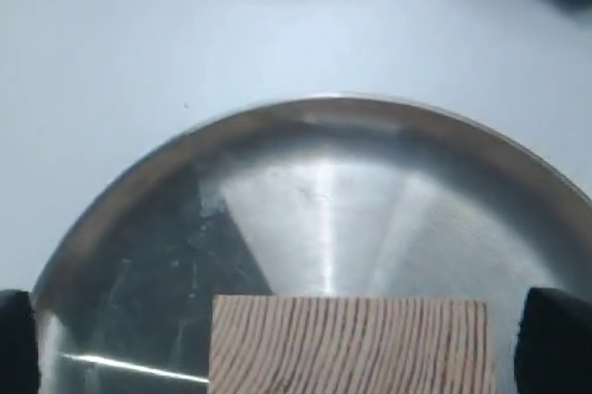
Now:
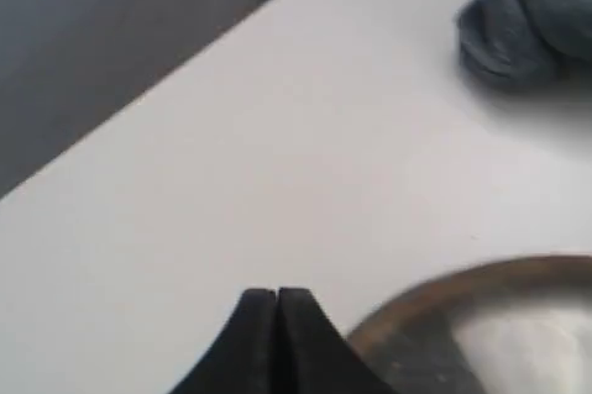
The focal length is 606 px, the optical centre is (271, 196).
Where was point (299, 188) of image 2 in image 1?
out of view
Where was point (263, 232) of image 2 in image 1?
out of view
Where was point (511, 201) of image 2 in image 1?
[226, 62]
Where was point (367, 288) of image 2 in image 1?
[88, 187]
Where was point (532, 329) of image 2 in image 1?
[257, 190]
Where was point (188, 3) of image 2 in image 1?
out of view
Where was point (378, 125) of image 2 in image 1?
out of view
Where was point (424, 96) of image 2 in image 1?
out of view
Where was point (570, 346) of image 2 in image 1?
[294, 198]
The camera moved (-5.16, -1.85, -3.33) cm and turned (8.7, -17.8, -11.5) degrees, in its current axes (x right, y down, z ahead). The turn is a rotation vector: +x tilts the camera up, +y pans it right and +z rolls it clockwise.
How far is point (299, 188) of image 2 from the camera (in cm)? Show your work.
Match in image 1: out of view, so can't triangulate
Depth by eye ≈ 40.4 cm
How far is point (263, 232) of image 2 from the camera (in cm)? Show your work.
Match in image 1: out of view, so can't triangulate
Depth by eye ≈ 39.2 cm
